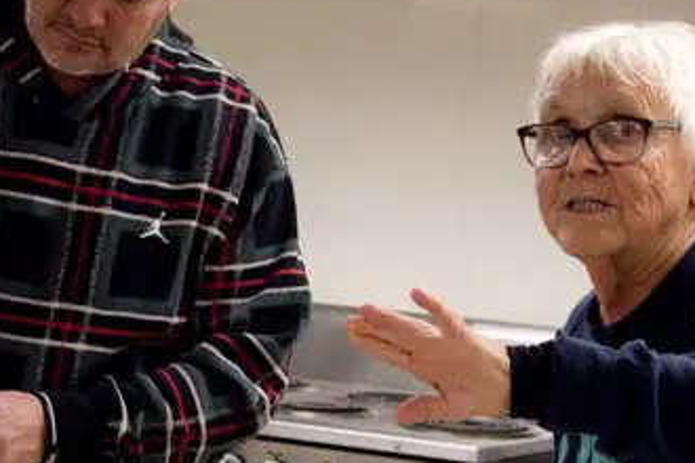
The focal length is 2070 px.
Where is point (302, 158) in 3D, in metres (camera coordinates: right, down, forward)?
(-0.10, -0.16, 4.44)

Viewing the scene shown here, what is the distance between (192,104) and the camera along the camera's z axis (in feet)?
7.03

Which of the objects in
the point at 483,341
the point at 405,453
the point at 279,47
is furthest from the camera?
the point at 279,47

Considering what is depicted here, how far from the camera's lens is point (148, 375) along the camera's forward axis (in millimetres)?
2046

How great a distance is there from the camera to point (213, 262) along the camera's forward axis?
84.1 inches

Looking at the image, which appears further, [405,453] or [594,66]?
[405,453]

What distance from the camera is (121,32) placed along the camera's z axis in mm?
2037

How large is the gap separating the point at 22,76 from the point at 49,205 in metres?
0.13

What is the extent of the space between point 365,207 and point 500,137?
1.13 ft

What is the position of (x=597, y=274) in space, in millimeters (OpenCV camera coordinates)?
(233, 40, 1942)

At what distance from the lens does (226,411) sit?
2071 millimetres

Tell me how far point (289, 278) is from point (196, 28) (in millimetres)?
2461

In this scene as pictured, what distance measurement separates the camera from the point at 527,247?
13.8 feet

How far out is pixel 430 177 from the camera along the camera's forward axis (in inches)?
169

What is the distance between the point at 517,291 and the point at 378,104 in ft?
1.64

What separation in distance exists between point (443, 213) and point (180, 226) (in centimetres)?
221

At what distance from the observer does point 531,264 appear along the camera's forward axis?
165 inches

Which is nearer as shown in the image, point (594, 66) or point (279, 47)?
point (594, 66)

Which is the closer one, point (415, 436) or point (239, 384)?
point (239, 384)

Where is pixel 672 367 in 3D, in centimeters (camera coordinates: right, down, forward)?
(24, 10, 155)

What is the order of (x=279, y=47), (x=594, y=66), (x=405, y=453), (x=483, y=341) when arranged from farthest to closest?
(x=279, y=47) → (x=405, y=453) → (x=594, y=66) → (x=483, y=341)

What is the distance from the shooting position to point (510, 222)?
4.21m

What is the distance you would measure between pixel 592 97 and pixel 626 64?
0.04m
